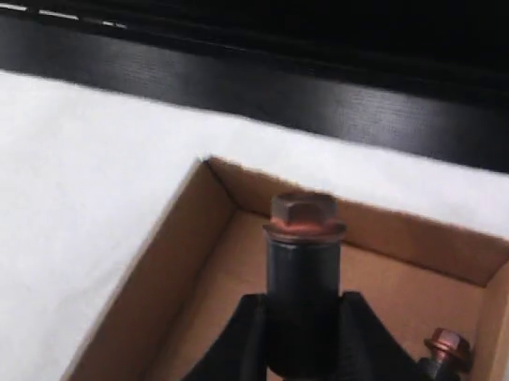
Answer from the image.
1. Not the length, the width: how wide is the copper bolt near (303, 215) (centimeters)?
1.5 centimeters
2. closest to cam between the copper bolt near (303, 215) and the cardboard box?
The copper bolt
